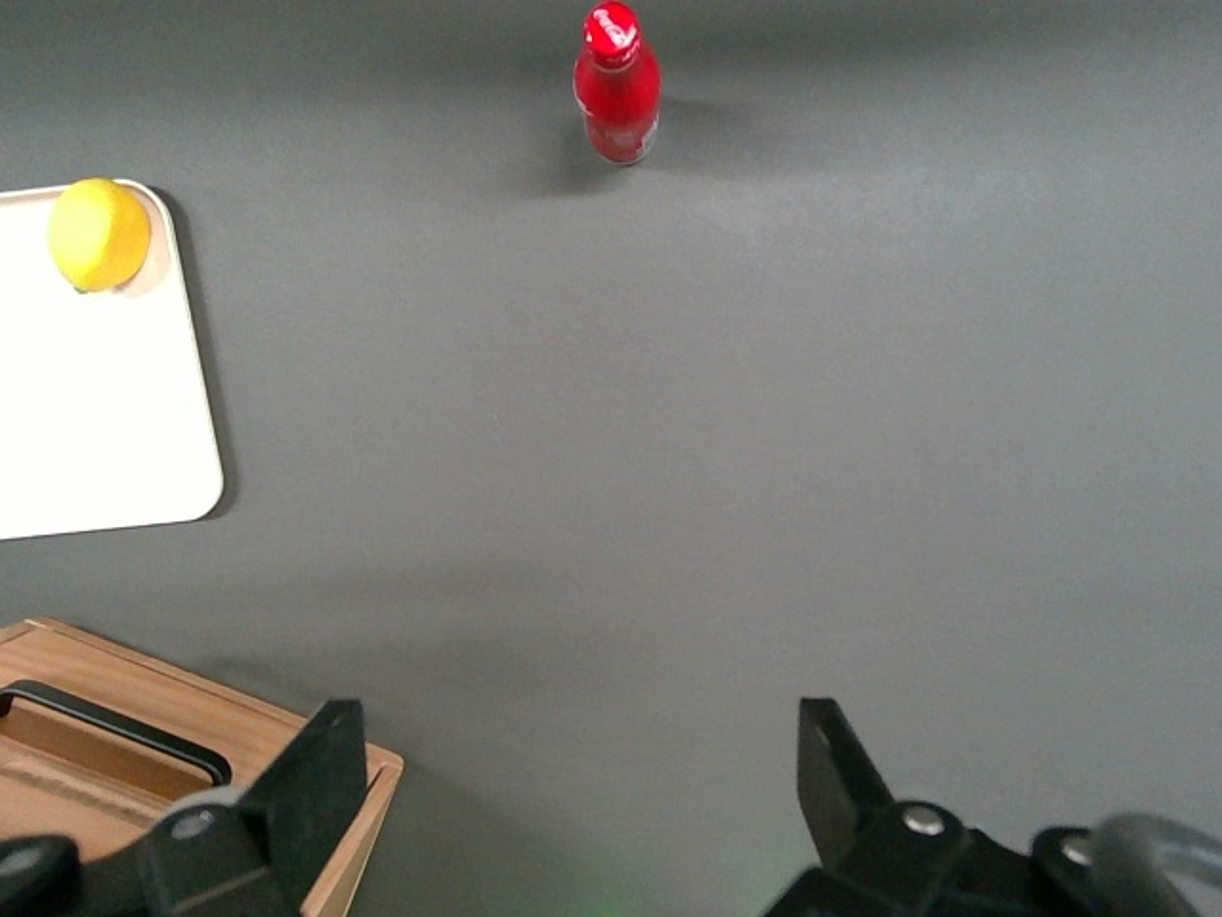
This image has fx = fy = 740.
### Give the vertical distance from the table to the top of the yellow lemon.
48 millimeters

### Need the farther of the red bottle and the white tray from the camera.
The white tray

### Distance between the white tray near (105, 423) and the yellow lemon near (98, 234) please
152 millimeters

